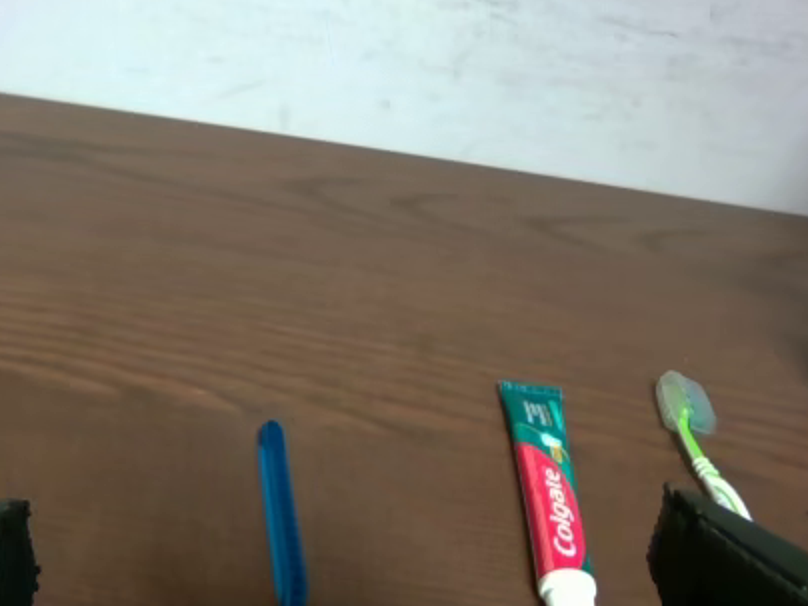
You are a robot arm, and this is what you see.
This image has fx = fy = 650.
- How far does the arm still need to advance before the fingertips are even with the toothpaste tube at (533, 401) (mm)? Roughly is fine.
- 211mm or so.
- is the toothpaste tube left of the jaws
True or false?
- False.
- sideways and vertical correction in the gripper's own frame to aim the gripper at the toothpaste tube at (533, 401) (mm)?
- It's 106mm right and 125mm down.
